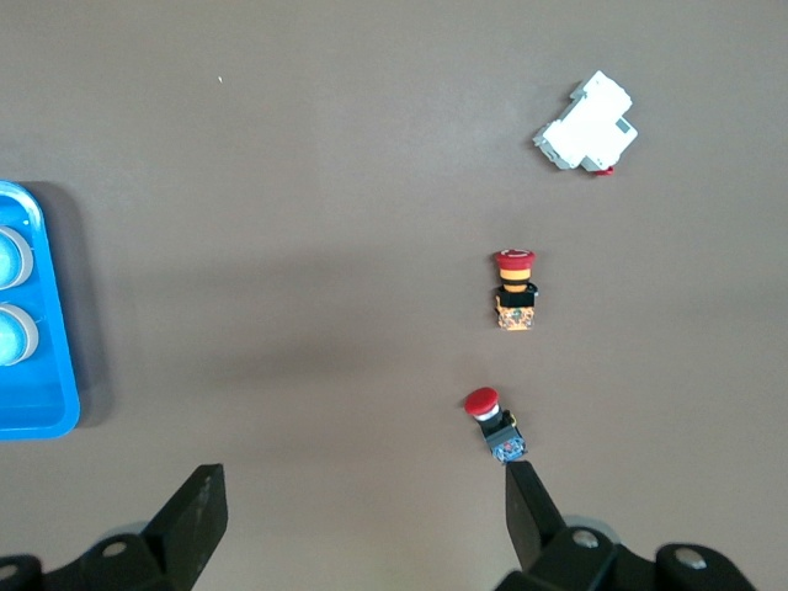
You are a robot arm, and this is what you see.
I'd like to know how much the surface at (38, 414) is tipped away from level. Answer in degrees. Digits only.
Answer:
61
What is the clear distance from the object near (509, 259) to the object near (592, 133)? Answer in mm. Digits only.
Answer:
82
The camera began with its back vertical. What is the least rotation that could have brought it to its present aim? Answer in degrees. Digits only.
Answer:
78
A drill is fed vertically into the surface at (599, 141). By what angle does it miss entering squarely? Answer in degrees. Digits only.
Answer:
1
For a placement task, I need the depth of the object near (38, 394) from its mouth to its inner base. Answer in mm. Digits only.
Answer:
30
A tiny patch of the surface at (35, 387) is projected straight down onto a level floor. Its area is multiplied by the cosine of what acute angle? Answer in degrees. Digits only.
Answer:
2
